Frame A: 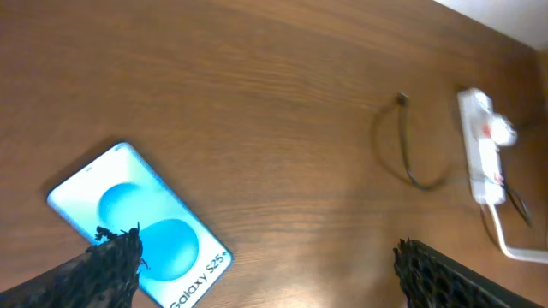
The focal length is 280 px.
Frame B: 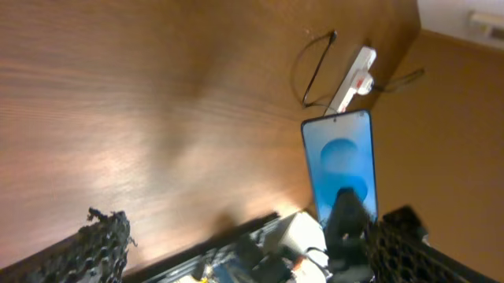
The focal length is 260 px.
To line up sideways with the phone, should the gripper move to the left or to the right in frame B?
right
